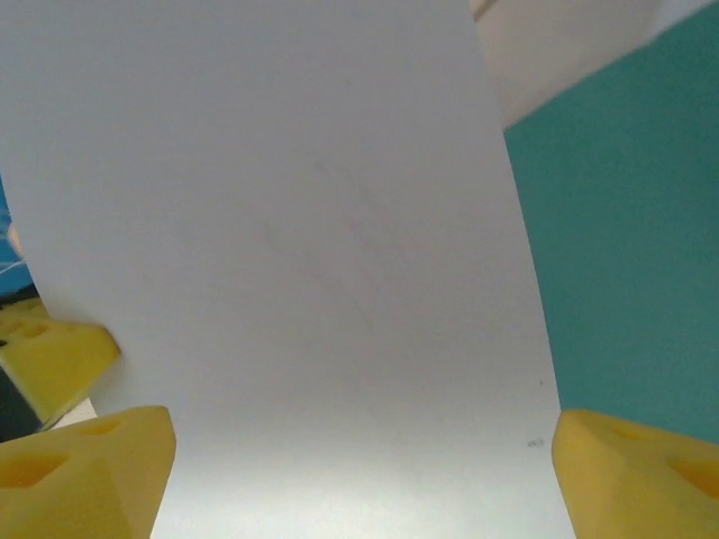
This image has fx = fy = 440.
Q1. Where along the depth axis is pixel 19,62, counting from the camera? Roughly is fine.
A1. 167mm.

Q2. What is the distance between the camera and pixel 28,241? Roughly is fine.
A2. 183mm.

Q3. Depth reading at pixel 458,365? Roughly is fine.
A3. 161mm.

Q4. What's the straight distance from pixel 98,140 over to pixel 330,512? Roughly is fine.
A4. 180mm.

Q5. depth from camera for pixel 98,140
Roughly is fine.
A5. 169mm.

